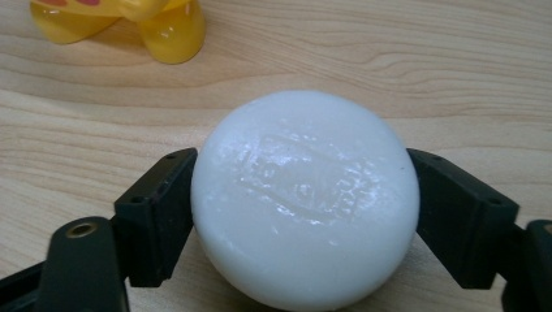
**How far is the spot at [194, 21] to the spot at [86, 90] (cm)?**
They're about 6 cm apart.

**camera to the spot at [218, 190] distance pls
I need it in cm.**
Its depth is about 7 cm.

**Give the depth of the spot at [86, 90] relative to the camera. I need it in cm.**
Roughly 13 cm.

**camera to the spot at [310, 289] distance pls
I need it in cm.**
The camera is 6 cm from the spot at [310, 289].

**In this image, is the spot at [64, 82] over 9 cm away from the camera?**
yes

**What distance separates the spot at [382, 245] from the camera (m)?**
Roughly 0.07 m from the viewpoint.

